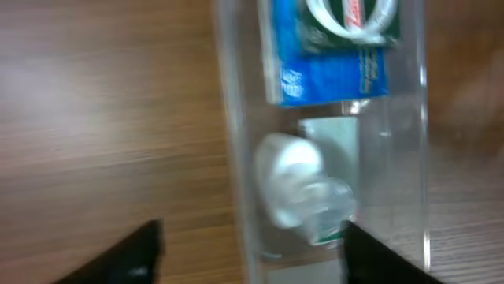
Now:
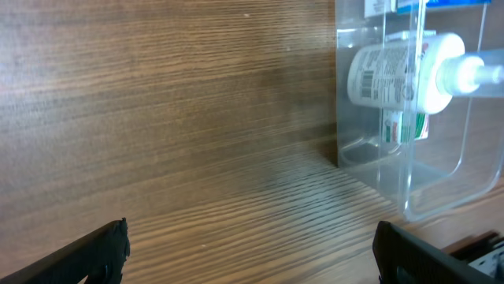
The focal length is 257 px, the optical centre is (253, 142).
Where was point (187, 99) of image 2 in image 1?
[80, 185]
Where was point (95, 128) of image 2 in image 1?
out of view
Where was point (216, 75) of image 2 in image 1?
[107, 163]
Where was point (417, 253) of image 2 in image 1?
on the gripper
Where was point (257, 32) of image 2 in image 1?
[148, 124]
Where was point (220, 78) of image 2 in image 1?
[112, 166]
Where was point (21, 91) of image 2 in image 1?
out of view
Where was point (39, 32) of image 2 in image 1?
out of view
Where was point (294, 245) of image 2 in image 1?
out of view
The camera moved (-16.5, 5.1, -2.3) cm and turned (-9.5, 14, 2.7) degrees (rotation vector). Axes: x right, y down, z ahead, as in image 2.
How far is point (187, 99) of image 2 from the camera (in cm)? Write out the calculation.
In image 1: (80, 185)
Lens distortion: small
With the camera's turn undone = (80, 185) rotated by (9.5, -14, -2.7) degrees = (-25, 158)
Parallax in x = -25 − 187 = -212 px
Pixels from centre = -25 − 253 = -278 px
Depth = (focal length × move right − pixels from centre × move ahead) ÷ parallax = (257 × (-16.5) − (-278) × (-2.3)) ÷ (-212) = (-4240.5 − 639.4) ÷ (-212) = -4879.9 ÷ (-212) = 23.0 cm
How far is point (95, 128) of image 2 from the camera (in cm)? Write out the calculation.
In image 1: out of view, so can't triangulate
Depth ≈ 20.7 cm
